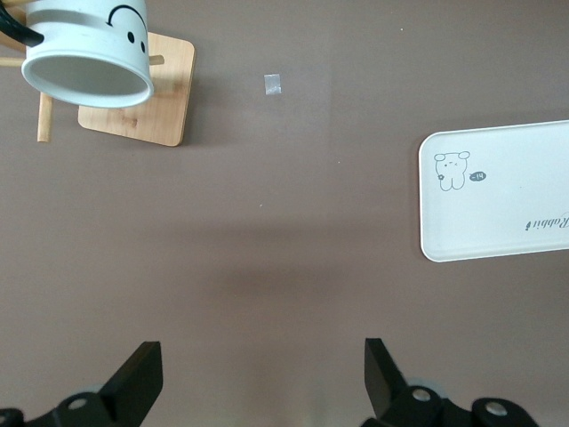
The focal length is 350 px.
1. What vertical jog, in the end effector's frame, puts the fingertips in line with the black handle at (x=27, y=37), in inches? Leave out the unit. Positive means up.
7.0
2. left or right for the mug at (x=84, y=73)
left
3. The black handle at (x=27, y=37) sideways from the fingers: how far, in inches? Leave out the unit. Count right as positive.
-6.6
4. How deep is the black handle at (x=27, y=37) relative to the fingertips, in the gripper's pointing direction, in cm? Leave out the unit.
8.5
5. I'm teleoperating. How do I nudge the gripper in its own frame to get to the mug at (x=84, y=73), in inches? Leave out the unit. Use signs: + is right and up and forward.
(-6.6, 6.9, 6.0)
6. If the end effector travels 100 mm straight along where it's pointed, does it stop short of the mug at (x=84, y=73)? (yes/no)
yes
